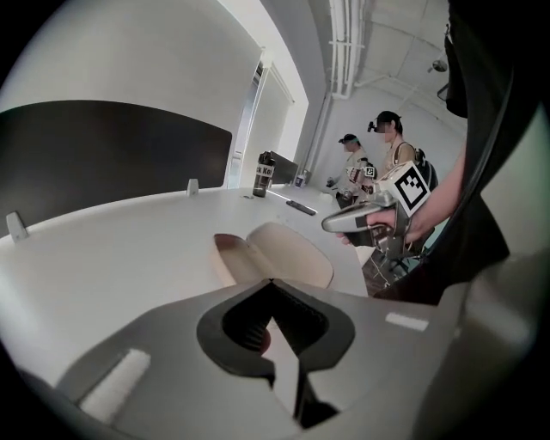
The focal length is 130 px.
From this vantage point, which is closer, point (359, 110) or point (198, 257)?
point (198, 257)

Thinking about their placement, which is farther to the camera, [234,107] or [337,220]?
[234,107]

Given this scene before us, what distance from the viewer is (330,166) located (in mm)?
2370

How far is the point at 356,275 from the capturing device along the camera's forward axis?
0.845 ft

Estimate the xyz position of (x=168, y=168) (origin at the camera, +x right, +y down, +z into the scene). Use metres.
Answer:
(-0.306, -0.146, 0.300)

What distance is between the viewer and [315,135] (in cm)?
207.6

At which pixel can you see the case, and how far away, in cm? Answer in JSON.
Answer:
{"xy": [278, 255], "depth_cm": 22.0}

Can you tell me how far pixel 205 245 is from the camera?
223 mm

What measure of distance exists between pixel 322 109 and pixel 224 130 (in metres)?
2.512

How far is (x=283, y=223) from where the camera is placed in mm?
417

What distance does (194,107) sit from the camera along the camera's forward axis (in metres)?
0.412

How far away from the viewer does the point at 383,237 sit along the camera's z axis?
19.4 centimetres

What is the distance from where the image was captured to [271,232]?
0.824 ft

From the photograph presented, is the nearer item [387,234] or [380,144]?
[387,234]

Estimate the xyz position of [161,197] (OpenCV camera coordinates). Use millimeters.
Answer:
(-349, -65, 325)

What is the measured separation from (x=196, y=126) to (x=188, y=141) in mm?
53

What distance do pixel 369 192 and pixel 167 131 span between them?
0.515m

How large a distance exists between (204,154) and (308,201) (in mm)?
680
